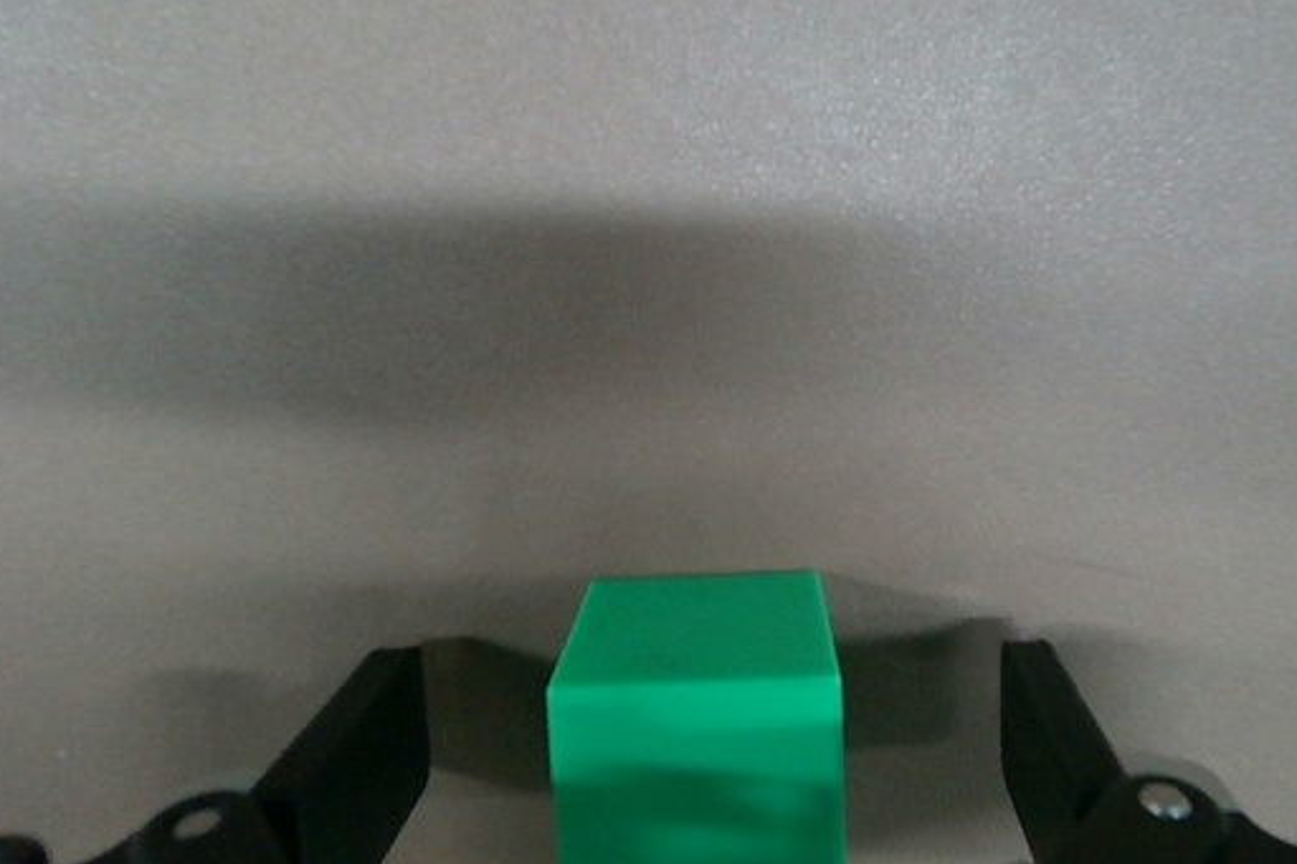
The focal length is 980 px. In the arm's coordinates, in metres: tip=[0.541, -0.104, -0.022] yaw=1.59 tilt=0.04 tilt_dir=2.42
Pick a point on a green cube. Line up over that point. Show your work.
Green cube: pixel (697, 746)
Going straight down, the gripper lands at: (714, 662)
Offset right in the picture ≈ -0.001 m
Offset up in the picture ≈ 0.014 m, ignoring height (the point only appears below the landing spot because of the viewpoint)
Picture right, in the arm's axes = (cos(yaw), sin(yaw)) = (cos(1.59), sin(1.59)) = (-0.019, 1.000)
Picture up, in the arm's axes = (-sin(yaw), cos(yaw)) = (-1.000, -0.019)
Move = offset right × picture right + offset up × picture up = -0.001 × (-0.019, 1.000) + 0.014 × (-1.000, -0.019) = (-0.014, -0.001) m
New position = tip + move = (0.541, -0.104) + (-0.014, -0.001) = (0.527, -0.105) m
Distance to move = √((-0.014)² + (-0.001)²) = 0.014 m
Already lined up (within 0.02 m)? 0.014 < 0.02, so yes
